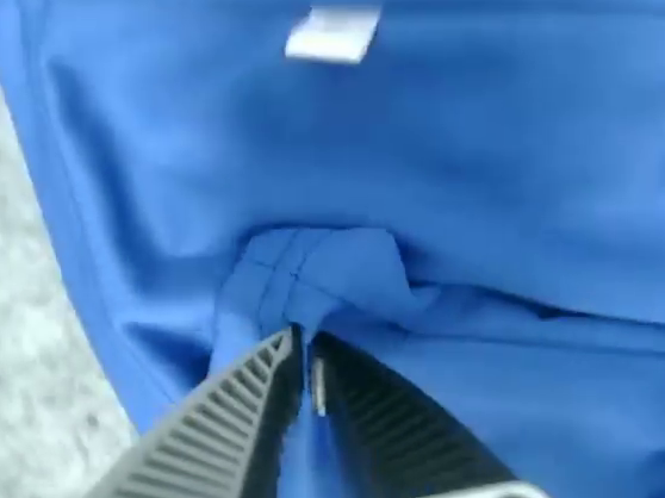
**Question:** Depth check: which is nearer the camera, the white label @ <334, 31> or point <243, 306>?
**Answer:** white label @ <334, 31>

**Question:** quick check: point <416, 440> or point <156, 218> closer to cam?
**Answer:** point <416, 440>

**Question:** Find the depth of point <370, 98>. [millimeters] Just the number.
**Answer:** 114

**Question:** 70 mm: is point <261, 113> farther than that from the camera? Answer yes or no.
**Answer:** yes

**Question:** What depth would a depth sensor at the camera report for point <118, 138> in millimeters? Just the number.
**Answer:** 118

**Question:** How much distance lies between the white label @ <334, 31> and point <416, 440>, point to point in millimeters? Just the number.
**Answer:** 79

